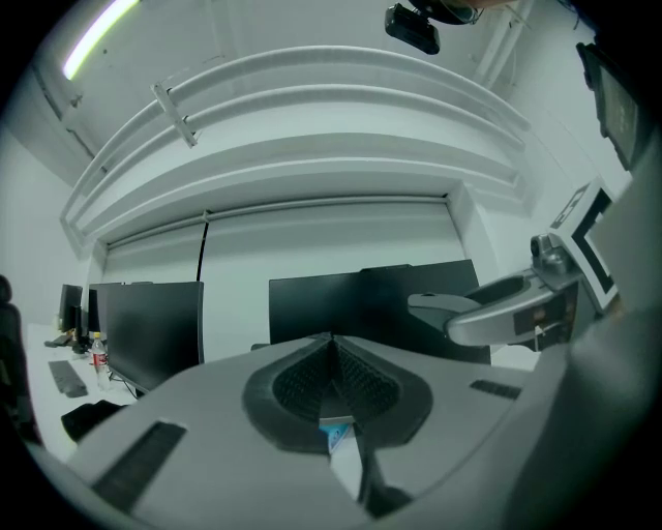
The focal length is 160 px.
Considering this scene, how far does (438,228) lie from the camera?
901 millimetres

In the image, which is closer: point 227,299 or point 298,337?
point 298,337

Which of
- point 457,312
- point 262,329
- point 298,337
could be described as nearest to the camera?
point 457,312

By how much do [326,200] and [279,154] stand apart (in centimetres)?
38.7

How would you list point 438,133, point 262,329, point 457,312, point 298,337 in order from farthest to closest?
point 438,133
point 262,329
point 298,337
point 457,312

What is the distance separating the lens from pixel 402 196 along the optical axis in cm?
92.0

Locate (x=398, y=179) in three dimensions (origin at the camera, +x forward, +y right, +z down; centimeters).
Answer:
(81.4, 39.6, -49.4)

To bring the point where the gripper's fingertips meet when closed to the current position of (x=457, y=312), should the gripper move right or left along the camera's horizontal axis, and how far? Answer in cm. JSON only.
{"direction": "right", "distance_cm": 10.9}

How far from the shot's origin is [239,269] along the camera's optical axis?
79.3 centimetres

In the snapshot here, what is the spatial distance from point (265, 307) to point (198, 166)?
0.96m

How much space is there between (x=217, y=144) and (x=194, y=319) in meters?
1.03

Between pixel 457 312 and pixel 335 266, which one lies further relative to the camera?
pixel 335 266

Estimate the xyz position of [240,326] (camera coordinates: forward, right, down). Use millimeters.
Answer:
(704, -467, 326)

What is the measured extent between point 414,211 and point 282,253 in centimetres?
86.1

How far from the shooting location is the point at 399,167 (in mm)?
774

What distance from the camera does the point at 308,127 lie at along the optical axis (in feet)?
2.35

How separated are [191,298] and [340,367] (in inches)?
14.17

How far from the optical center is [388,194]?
92.5cm

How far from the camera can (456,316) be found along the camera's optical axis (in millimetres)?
116

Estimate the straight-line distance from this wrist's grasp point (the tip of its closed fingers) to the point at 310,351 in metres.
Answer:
0.03

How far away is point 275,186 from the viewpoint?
30.98 inches

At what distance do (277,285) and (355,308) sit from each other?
168mm

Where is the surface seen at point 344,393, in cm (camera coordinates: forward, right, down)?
(8.3, 0.9, 8.4)

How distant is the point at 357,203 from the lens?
0.93 m

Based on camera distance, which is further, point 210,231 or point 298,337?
point 210,231

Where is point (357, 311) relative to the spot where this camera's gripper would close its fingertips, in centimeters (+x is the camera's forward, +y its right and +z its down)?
(19.2, 4.4, 4.2)

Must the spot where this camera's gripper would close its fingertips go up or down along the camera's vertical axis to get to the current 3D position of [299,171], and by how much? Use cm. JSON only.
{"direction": "up", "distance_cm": 53.4}
